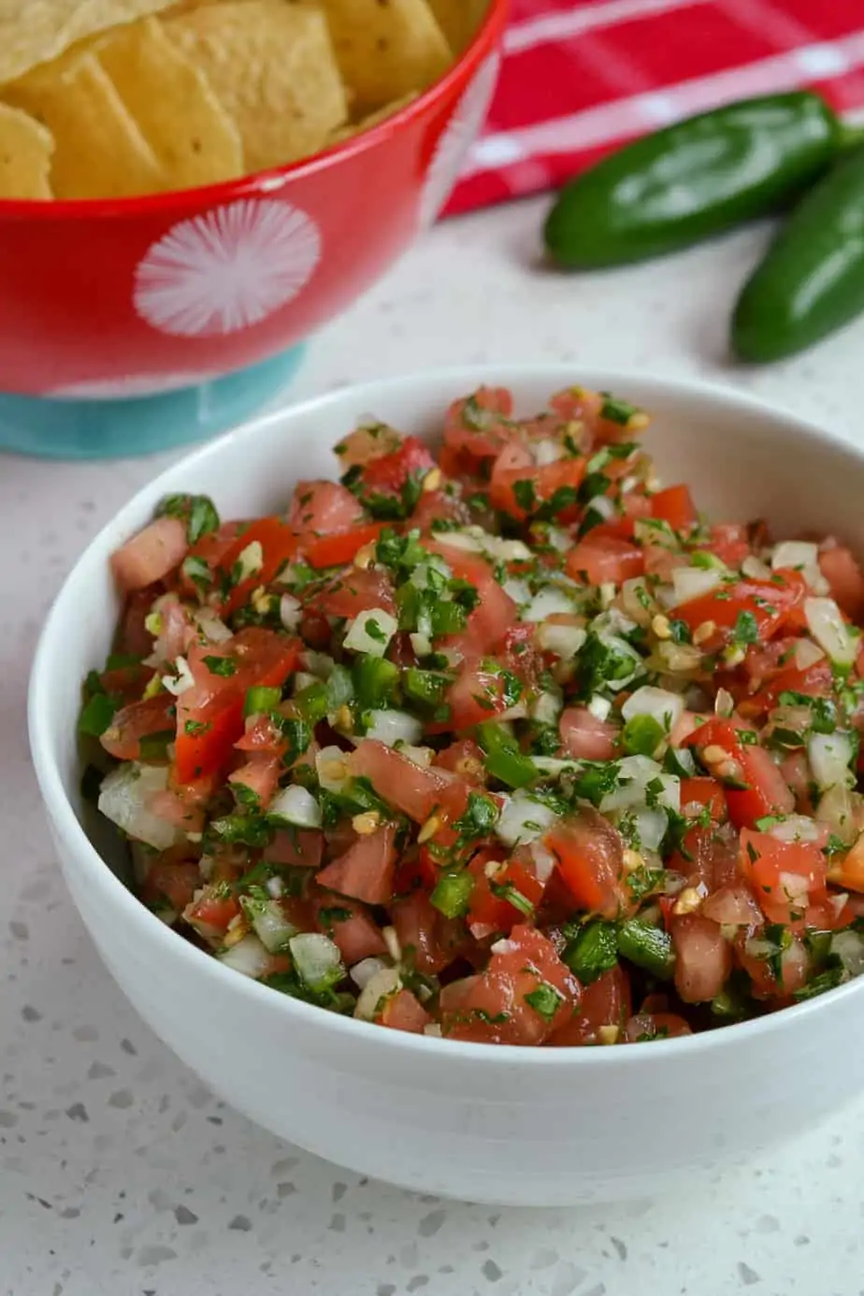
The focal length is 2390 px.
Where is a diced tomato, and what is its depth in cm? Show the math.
Location: (225, 696)
Edge pixels: (177, 775), (269, 630)
Span in the image = √((269 - 177)² + (775 - 630)²) = 172 px
True span ≈ 2.7 cm
Distance = focal length · true span / span in the image = 2390 · 2.7 / 172 = 37.5 cm
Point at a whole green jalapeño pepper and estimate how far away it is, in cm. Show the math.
Location: (693, 181)
Edge pixels: (545, 244), (836, 120)
Span in the image = √((836 - 545)² + (244 - 120)²) = 316 px
True span ≈ 7.4 cm
Distance = focal length · true span / span in the image = 2390 · 7.4 / 316 = 56.0 cm
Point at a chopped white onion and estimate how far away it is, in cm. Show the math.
Location: (136, 804)
Edge pixels: (118, 766), (162, 849)
Span in the image = √((162 - 118)² + (849 - 766)²) = 94 px
True span ≈ 1.5 cm
Distance = focal length · true span / span in the image = 2390 · 1.5 / 94 = 38.1 cm
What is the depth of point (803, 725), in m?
0.382
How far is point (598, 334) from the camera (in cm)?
54.7
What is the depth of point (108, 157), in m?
0.470
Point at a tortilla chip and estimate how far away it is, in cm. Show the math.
Location: (172, 107)
Edge pixels: (120, 29), (222, 179)
Span in the image = √((222 - 120)² + (179 - 29)²) = 181 px
True span ≈ 3.6 cm
Distance = focal length · true span / span in the image = 2390 · 3.6 / 181 = 47.5 cm
